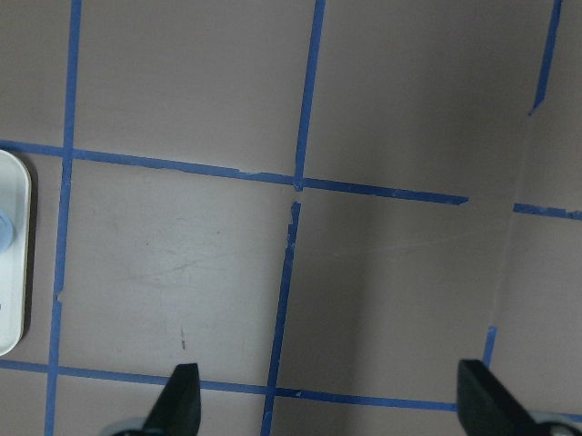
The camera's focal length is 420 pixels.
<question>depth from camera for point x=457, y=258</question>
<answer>The distance from the camera to point x=457, y=258 is 468 mm.</answer>
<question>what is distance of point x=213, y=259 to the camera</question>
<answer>In camera coordinates, point x=213, y=259 has a depth of 457 mm.</answer>
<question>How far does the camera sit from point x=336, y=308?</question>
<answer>Point x=336, y=308 has a depth from the camera of 470 mm.</answer>
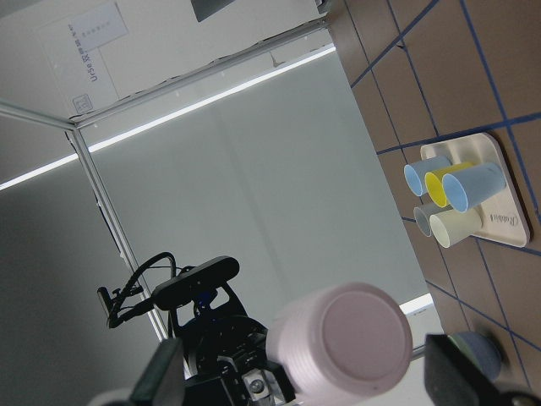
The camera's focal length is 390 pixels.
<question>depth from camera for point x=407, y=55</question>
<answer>The distance from the camera to point x=407, y=55 is 860 mm.</answer>
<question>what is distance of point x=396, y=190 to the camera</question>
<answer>In camera coordinates, point x=396, y=190 has a depth of 1303 mm.</answer>
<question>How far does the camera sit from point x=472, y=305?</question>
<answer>Point x=472, y=305 has a depth from the camera of 1060 mm.</answer>
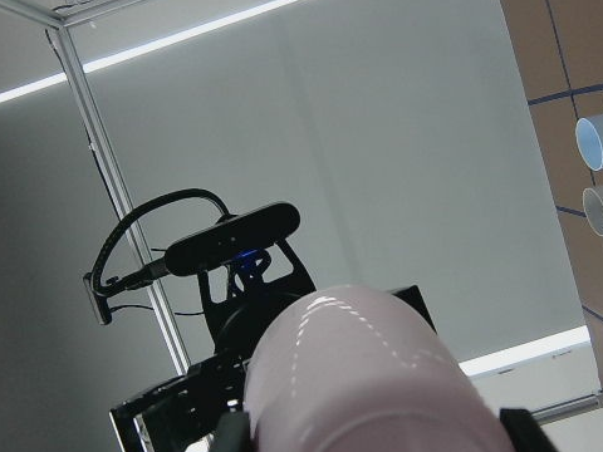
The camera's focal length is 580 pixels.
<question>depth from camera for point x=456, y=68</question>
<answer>The distance from the camera to point x=456, y=68 is 2045 mm.</answer>
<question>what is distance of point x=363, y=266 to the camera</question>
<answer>In camera coordinates, point x=363, y=266 has a depth of 2208 mm.</answer>
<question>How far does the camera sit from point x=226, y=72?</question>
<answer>Point x=226, y=72 has a depth from the camera of 2128 mm.</answer>
